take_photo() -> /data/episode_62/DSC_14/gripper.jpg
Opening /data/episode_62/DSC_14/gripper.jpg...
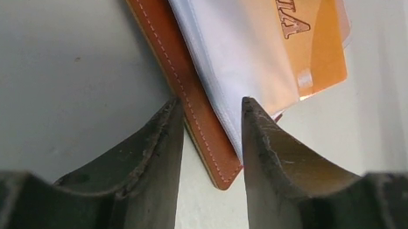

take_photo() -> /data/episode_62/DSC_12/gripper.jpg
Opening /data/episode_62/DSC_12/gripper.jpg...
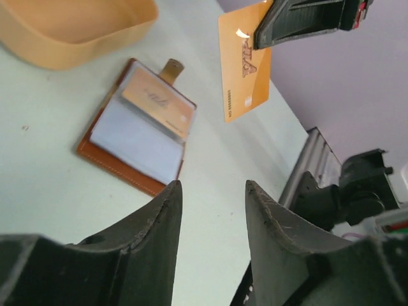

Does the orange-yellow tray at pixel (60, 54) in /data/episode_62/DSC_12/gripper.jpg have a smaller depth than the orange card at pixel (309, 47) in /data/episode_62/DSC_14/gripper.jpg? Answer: no
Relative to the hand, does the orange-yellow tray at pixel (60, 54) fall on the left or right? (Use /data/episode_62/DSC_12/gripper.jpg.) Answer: left
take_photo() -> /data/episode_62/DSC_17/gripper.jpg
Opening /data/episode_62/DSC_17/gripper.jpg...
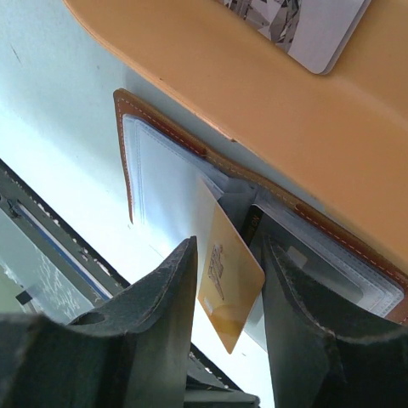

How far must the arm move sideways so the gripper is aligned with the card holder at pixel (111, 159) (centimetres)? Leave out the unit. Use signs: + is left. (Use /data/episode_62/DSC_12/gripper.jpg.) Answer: 9.4
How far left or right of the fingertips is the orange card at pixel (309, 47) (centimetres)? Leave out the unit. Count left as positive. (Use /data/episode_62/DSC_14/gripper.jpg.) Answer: -5.2
